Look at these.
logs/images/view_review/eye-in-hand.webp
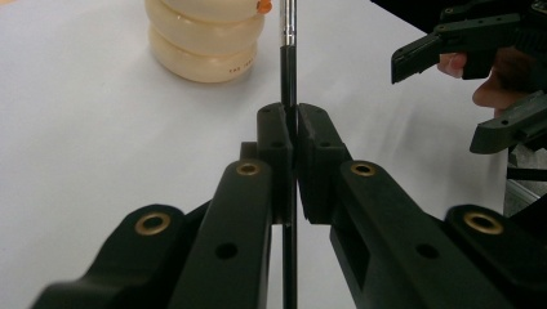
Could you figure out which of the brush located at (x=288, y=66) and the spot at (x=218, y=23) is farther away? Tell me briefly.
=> The spot at (x=218, y=23), by depth.
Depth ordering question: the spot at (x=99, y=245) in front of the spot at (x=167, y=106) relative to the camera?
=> yep
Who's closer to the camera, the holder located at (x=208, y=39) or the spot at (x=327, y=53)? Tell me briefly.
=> The holder located at (x=208, y=39) is closer.
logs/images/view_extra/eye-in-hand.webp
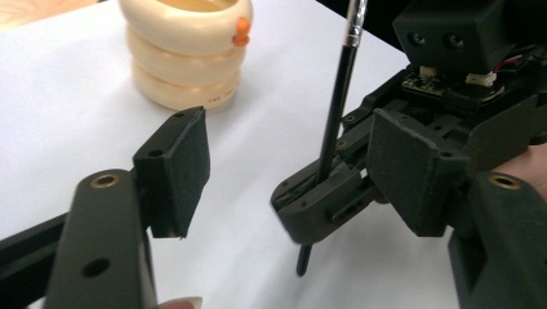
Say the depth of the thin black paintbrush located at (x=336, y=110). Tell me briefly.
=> I'd estimate 0.124 m.
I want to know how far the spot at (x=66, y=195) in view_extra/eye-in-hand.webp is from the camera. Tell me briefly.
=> Roughly 0.201 m.
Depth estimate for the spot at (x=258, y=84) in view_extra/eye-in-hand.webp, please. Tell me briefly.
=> Roughly 0.315 m.
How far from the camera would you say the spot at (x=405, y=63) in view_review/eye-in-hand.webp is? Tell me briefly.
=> 0.203 m from the camera.
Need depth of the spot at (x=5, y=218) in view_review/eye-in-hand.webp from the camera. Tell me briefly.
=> I'd estimate 0.171 m.
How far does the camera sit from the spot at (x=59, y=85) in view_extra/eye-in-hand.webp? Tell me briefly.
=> Approximately 0.251 m.
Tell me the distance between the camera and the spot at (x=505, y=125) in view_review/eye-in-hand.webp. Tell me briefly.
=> It's about 0.143 m away.
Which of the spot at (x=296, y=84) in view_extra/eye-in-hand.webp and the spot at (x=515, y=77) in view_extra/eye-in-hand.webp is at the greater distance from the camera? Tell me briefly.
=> The spot at (x=296, y=84) in view_extra/eye-in-hand.webp is deeper.
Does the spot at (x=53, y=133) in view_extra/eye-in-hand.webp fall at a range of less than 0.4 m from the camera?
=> yep
